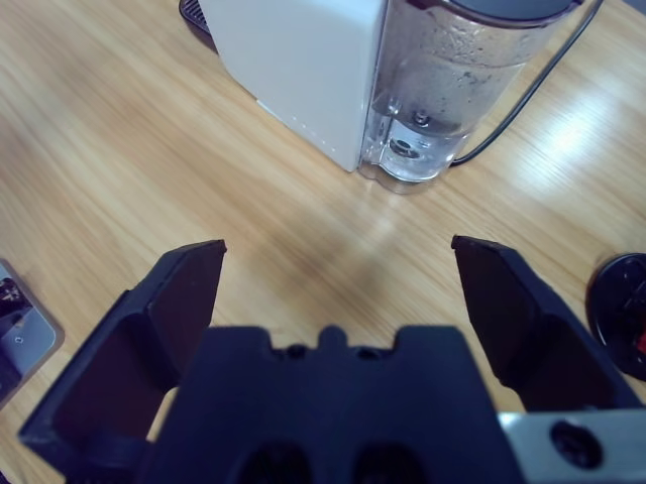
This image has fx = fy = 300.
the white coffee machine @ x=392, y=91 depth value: 7.2 in.
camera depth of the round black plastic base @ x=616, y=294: 9.9 in.
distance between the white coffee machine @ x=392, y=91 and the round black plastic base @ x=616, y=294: 10.0 in.
